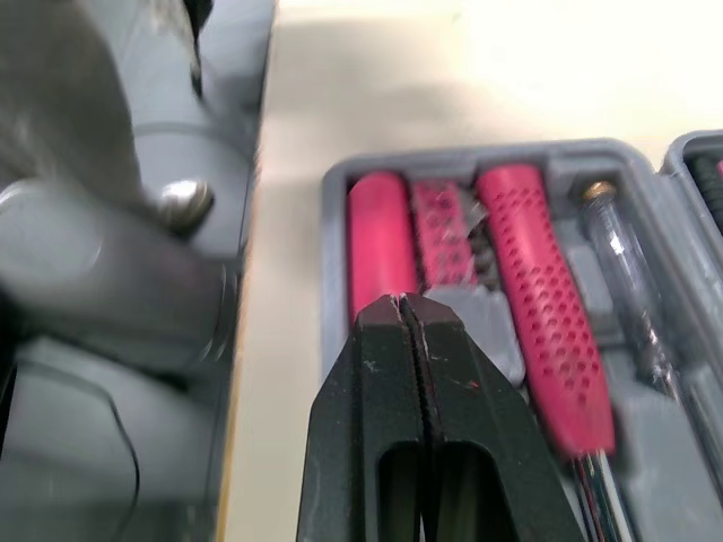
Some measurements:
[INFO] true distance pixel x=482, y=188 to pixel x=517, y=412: 11.8 cm
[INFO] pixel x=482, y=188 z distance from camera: 16.6 cm
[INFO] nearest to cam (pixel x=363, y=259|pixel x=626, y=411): pixel x=626, y=411
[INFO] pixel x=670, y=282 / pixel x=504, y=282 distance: 5.1 cm
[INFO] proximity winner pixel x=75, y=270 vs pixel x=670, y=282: pixel x=670, y=282
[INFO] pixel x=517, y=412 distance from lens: 6.2 cm
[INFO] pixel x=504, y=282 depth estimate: 14.9 cm
